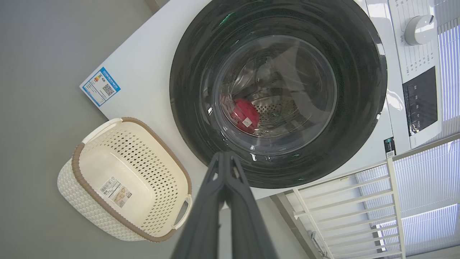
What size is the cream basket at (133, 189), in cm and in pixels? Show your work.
Real size ~ 26.9 cm
Edges: (83, 139), (175, 231)
Apparent size = sqrt((175 - 83)**2 + (231 - 139)**2) = 130 px
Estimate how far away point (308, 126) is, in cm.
44.4
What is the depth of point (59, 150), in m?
0.369
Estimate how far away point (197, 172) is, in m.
0.534
